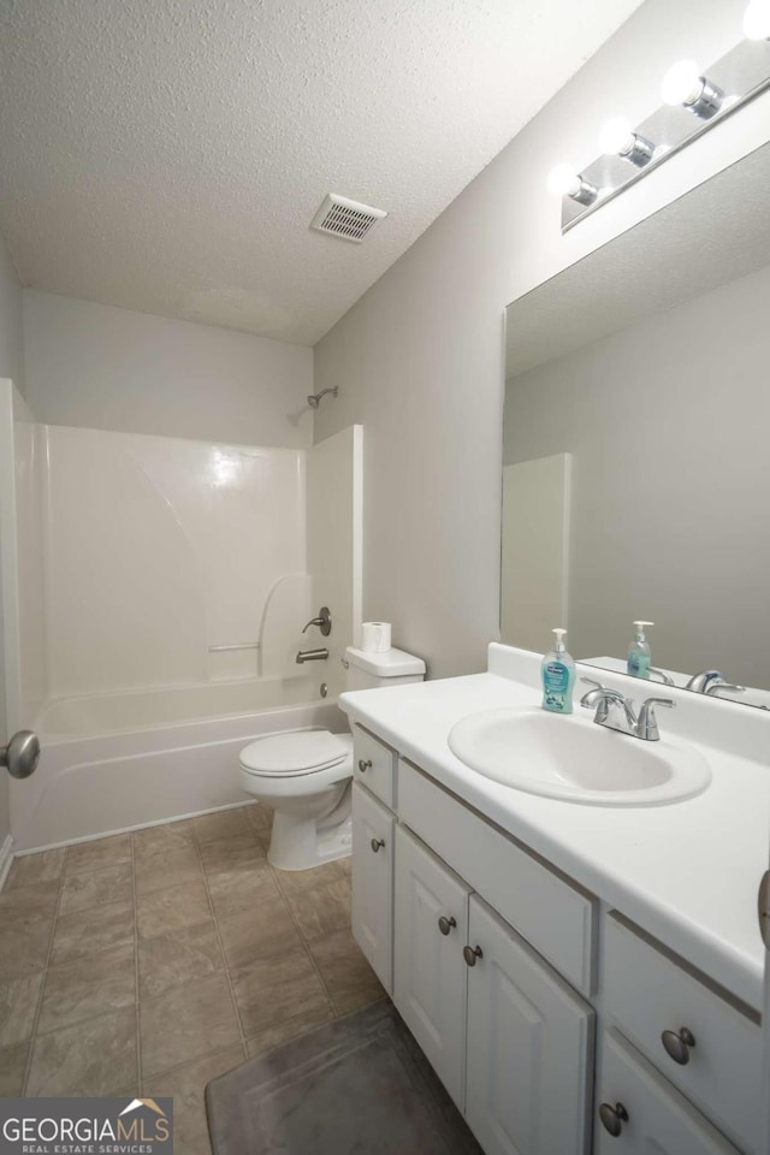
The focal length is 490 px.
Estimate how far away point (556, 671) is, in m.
1.13
